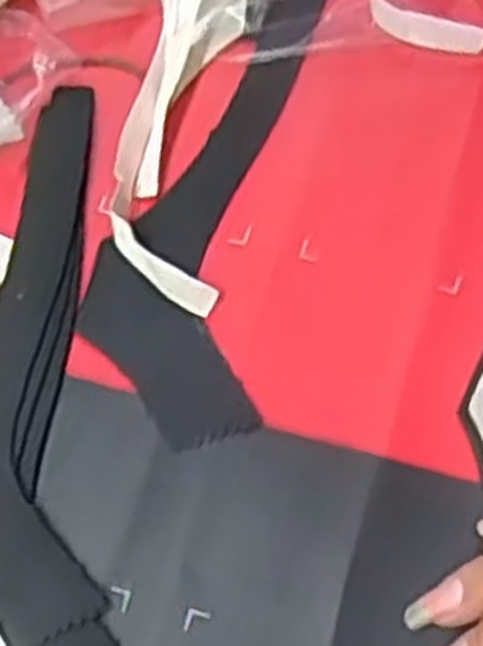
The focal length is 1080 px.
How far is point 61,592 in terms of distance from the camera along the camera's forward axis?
1.038ft

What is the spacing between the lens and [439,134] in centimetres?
37.3

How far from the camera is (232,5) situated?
0.389 metres

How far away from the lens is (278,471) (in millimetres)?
330

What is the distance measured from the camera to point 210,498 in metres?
0.330

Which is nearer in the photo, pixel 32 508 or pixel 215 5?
pixel 32 508

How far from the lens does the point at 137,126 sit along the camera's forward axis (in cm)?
37.8

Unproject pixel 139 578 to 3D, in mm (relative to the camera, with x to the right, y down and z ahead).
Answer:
(-30, 76, 321)

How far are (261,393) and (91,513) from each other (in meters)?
0.063

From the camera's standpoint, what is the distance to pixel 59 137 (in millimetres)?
382

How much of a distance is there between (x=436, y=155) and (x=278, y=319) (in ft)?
0.265

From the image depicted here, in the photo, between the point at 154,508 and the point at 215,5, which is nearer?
the point at 154,508

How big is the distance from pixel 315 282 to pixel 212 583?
0.334 ft

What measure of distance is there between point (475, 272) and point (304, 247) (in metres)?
0.057

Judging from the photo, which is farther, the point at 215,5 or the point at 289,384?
the point at 215,5

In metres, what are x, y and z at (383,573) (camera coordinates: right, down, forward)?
(0.042, 0.074, 0.316)

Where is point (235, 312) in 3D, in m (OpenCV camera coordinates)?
(-0.002, -0.003, 0.351)

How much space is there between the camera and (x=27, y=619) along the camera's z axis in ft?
1.024

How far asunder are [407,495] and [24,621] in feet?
0.387

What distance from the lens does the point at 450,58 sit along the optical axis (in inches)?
14.94

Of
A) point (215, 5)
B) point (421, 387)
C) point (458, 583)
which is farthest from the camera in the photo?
point (215, 5)

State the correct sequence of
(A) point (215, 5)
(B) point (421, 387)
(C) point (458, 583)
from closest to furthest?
(C) point (458, 583), (B) point (421, 387), (A) point (215, 5)

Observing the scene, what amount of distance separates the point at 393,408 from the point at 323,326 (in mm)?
35
